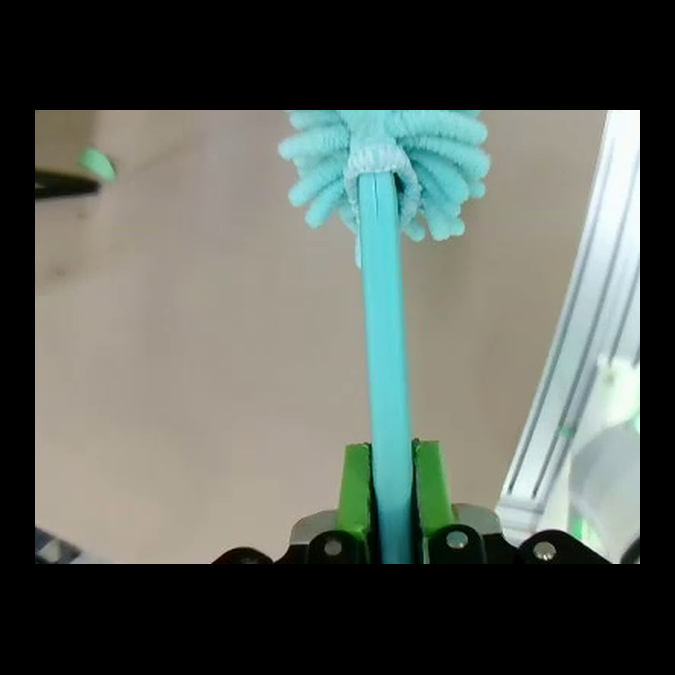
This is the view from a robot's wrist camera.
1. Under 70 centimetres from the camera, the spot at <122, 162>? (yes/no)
Yes.
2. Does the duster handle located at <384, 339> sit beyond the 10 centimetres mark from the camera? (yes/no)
Yes.
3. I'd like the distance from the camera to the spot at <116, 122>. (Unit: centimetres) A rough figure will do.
42 centimetres.
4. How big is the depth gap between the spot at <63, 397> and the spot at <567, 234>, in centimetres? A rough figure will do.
That's about 12 centimetres.
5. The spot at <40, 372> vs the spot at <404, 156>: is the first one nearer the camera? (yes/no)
No.
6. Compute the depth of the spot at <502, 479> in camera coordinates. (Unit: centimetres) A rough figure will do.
44 centimetres, roughly.
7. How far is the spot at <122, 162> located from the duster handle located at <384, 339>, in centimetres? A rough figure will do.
About 38 centimetres.
